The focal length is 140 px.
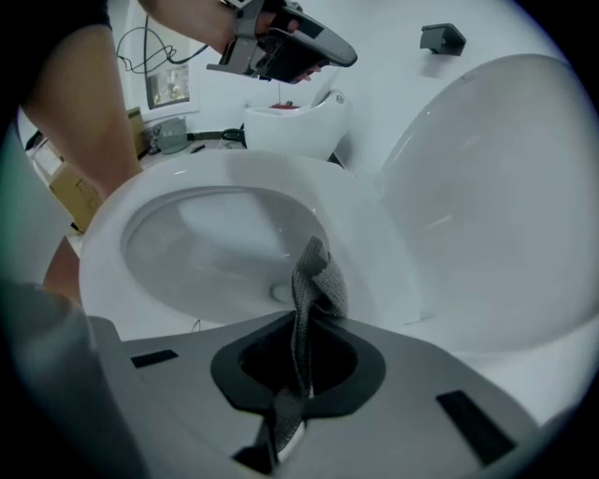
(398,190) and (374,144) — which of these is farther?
(374,144)

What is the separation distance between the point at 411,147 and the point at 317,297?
28.2cm

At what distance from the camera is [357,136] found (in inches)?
34.41

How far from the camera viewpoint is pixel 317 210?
8.07 inches

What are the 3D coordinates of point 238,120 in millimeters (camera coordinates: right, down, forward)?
(-671, -1274, 1155)

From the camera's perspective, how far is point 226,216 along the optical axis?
266mm

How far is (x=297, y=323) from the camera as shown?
0.093 m

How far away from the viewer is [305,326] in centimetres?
9.2

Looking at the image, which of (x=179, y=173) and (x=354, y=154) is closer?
(x=179, y=173)

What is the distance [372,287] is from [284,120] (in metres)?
0.902

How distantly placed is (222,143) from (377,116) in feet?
4.600

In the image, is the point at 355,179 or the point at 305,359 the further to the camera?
the point at 355,179

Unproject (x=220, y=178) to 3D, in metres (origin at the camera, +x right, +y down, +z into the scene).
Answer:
(-0.140, -0.107, 0.213)

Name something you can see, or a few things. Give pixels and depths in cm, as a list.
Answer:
- grey cloth (313, 281): 10.8 cm
- seat (375, 243): 17.8 cm

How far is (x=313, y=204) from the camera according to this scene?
0.686 feet

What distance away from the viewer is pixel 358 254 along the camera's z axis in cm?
16.9

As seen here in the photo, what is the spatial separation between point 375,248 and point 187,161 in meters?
0.346

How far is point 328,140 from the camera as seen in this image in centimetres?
76.2
